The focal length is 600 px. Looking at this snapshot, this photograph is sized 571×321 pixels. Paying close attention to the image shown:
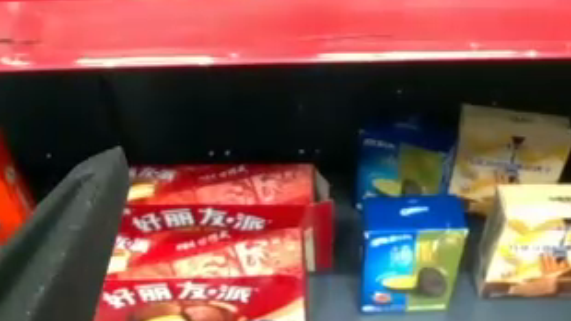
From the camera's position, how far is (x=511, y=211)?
0.562 m

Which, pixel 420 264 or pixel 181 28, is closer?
pixel 181 28

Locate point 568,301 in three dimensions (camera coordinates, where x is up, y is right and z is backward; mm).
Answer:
(-157, 314, -644)

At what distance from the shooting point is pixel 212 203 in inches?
24.17

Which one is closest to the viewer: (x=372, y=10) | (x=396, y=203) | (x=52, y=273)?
(x=52, y=273)

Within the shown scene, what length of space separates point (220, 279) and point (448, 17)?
0.331 m

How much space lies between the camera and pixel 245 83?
717 mm

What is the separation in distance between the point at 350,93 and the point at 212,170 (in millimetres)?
196

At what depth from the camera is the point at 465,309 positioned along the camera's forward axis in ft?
2.115

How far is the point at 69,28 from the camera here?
33.3cm

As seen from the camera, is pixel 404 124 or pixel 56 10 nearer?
pixel 56 10

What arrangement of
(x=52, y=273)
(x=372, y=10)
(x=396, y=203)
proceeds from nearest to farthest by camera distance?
(x=52, y=273) < (x=372, y=10) < (x=396, y=203)

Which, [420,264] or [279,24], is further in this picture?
[420,264]

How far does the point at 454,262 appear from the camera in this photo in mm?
589

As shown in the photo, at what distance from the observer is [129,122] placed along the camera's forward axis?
75.9cm

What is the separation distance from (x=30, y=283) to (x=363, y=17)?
270 mm

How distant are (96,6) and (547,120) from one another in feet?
1.575

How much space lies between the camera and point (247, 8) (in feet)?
1.075

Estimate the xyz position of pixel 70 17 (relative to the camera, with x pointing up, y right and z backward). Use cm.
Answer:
(7.5, -11.3, -33.1)

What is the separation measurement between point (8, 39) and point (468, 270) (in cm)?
53.1

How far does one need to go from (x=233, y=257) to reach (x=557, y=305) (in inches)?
14.31

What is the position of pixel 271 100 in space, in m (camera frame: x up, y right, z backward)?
(0.069, -0.014, -0.731)

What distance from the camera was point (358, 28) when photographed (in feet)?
1.087
